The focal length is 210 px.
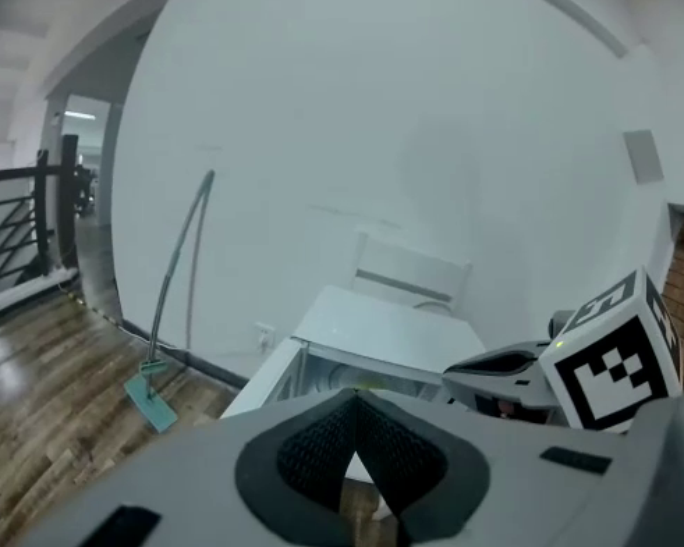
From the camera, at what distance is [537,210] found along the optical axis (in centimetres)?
50.4

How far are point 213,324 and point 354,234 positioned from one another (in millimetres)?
676

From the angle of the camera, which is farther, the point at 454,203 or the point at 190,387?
the point at 190,387

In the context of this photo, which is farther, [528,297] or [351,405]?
[528,297]

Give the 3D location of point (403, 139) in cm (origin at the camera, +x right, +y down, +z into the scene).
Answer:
(16.8, -38.0, 53.1)

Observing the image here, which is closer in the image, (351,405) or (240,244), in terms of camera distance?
(351,405)

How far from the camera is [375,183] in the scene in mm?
573

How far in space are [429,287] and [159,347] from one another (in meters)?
1.29

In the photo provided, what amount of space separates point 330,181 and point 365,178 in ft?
0.33

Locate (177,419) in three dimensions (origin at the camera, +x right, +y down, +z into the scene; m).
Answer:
(-0.685, 0.585, 0.626)

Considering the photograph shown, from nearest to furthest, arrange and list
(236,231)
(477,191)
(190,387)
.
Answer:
(477,191) < (236,231) < (190,387)

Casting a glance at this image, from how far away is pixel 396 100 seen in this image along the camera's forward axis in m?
0.50

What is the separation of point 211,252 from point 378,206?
0.60m

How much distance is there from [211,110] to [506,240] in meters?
1.07

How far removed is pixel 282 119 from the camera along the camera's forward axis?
56.1cm

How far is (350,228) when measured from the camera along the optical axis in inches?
24.14

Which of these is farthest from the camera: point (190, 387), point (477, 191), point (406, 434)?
point (190, 387)

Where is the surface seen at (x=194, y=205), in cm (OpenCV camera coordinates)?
(-50.0, -23.7, 62.7)

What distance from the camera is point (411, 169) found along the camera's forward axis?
1.795 ft

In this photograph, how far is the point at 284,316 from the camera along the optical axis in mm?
718

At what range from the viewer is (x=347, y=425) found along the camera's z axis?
89 millimetres

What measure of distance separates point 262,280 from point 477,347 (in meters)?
0.67

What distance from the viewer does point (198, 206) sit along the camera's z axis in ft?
2.19
